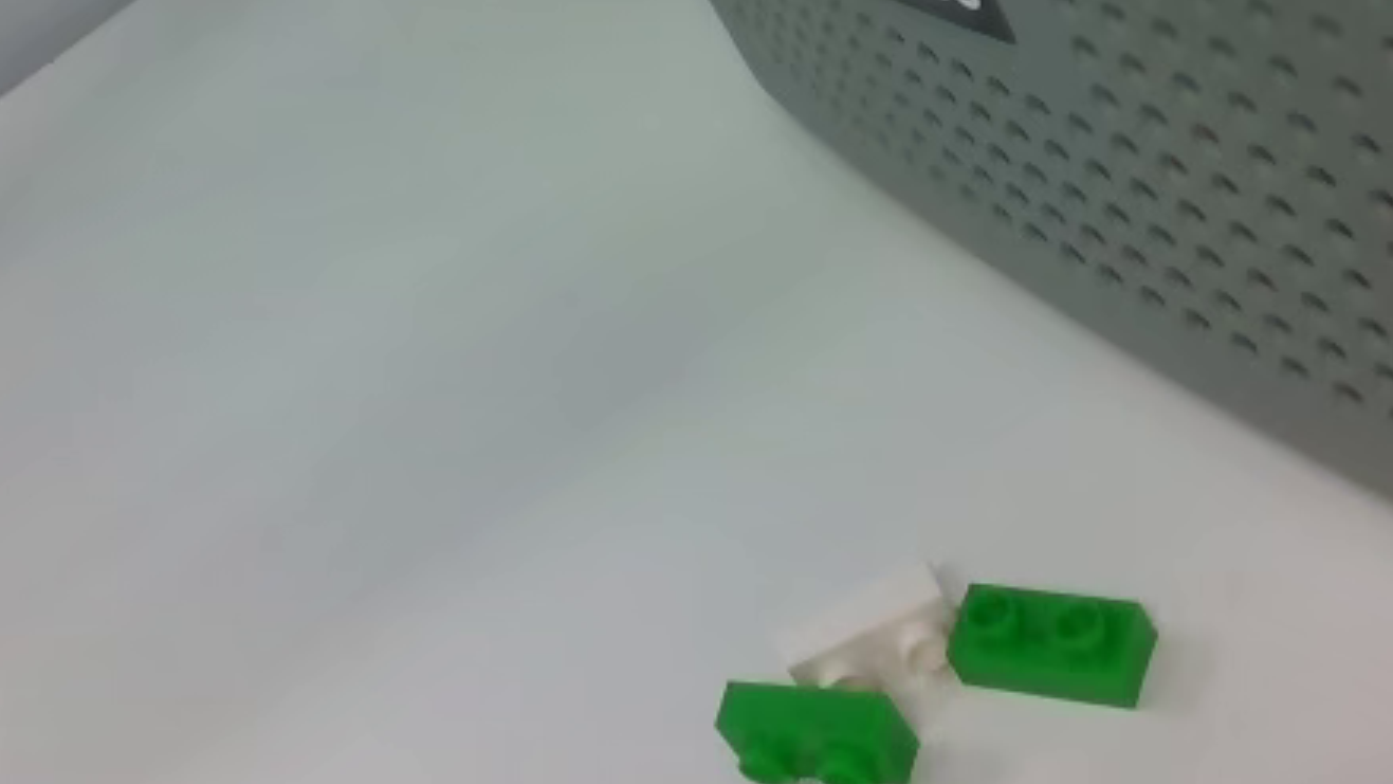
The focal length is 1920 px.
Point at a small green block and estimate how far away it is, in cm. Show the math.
Position in the image: (1020, 639)
Opposite edges: (954, 632), (1149, 657)
Size in pixels = √((1149 − 954)² + (657 − 632)²) = 197 px
True size ≈ 3.2 cm
Depth = focal length × true size / size in pixels = 1920 × 3.2 / 197 = 31.2 cm
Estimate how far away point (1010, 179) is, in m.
0.35
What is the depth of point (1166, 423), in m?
0.36
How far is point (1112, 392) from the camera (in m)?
0.38
